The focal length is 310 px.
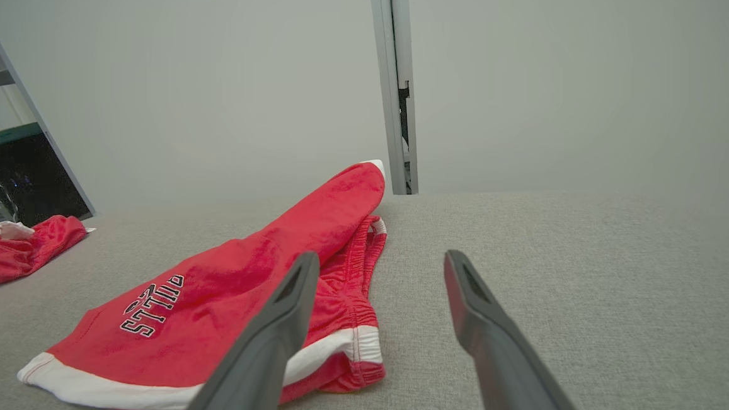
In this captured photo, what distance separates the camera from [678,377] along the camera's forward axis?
0.565ft

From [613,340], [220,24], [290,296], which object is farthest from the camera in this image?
[220,24]

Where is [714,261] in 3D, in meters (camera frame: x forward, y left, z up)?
(0.261, -0.321, -0.051)

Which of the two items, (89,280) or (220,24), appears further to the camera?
(220,24)

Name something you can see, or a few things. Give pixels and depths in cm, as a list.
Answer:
- shorts [258, 278]: 28.4 cm

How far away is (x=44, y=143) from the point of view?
1362 mm

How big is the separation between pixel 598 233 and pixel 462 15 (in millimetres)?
484

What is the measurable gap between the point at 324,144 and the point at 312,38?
0.23 meters

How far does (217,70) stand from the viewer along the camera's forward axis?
724 millimetres

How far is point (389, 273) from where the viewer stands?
295mm

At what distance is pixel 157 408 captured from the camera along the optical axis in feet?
0.67

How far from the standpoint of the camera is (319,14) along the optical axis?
0.64 metres

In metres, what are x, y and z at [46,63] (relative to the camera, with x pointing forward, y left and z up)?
(0.782, 0.807, 0.361)

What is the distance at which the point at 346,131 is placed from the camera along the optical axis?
73.8 cm

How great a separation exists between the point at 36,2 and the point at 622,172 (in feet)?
4.58

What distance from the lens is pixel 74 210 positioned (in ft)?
5.11

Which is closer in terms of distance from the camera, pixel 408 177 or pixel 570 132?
pixel 570 132

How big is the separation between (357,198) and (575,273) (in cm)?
22.2
